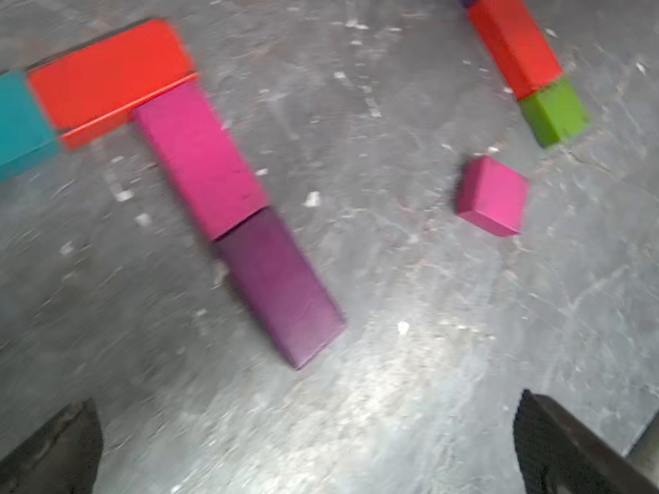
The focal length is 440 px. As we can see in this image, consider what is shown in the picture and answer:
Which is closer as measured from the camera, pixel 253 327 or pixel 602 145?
pixel 253 327

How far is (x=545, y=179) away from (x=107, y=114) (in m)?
0.238

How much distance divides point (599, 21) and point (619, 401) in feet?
0.759

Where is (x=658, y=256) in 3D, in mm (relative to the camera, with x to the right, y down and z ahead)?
(206, 3, 288)

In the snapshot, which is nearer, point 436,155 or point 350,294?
point 350,294

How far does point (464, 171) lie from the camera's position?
9.56 inches

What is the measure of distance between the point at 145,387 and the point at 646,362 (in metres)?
0.274

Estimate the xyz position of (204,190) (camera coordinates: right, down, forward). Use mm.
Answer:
(-52, -23, 178)

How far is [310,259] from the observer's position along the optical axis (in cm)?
20.6

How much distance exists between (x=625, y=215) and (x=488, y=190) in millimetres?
117

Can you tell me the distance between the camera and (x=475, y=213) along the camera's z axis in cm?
22.7

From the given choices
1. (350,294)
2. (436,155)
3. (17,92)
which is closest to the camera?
(17,92)

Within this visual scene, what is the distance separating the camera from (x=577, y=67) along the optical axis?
283mm

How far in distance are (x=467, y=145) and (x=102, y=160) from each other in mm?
188

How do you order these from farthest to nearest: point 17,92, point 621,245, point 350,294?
1. point 621,245
2. point 350,294
3. point 17,92

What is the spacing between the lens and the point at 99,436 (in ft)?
0.336

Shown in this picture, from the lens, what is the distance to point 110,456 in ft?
0.562

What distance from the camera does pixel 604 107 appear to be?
0.288m

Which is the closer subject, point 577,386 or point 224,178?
point 224,178

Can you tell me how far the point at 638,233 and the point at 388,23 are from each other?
20.0 centimetres

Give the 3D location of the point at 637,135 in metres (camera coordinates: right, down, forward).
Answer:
(0.206, -0.072, 0.296)

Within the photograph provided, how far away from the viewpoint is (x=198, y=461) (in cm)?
18.2

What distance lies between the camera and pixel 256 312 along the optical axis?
0.609 feet
